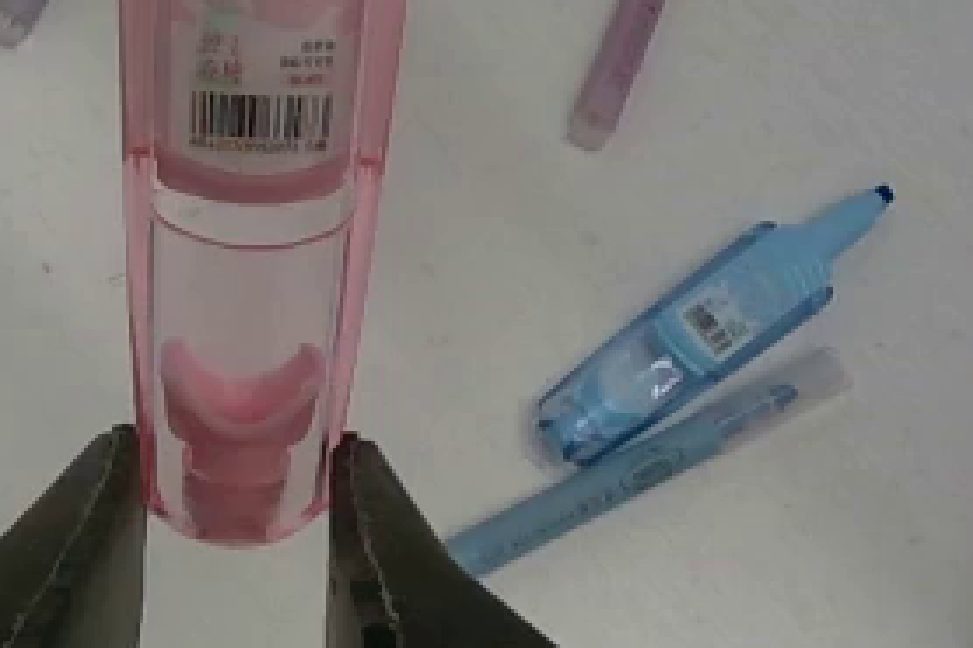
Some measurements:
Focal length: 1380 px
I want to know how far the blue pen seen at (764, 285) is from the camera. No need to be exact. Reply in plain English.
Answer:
About 0.34 meters from the camera.
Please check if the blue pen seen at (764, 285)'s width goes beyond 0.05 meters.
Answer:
nope
